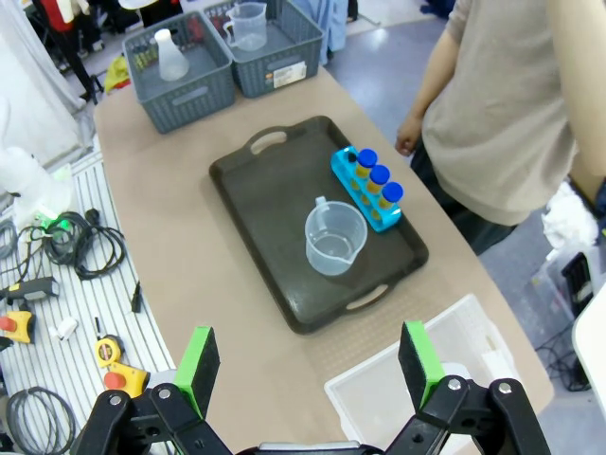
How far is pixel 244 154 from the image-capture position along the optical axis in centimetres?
70.1

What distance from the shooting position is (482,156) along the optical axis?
60.4 centimetres

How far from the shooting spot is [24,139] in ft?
4.674

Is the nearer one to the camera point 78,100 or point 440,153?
point 440,153

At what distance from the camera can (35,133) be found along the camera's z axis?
1469 millimetres

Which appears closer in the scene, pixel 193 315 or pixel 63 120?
pixel 193 315

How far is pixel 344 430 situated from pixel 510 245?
1560 millimetres

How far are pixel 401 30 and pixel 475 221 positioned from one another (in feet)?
7.278

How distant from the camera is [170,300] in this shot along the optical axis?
59.9 centimetres

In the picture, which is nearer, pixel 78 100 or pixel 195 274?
pixel 195 274

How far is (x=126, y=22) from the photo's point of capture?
7.449ft

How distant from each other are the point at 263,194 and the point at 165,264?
0.779ft

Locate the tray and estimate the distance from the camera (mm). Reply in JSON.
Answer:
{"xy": [276, 218], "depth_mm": 656}

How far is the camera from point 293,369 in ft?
1.812

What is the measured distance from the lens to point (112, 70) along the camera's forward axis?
172.2 centimetres

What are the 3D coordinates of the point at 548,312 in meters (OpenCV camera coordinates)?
(1.281, 0.409, 1.447)

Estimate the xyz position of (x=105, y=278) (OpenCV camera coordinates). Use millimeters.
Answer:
(-490, 109, 750)

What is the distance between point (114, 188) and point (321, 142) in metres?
0.478
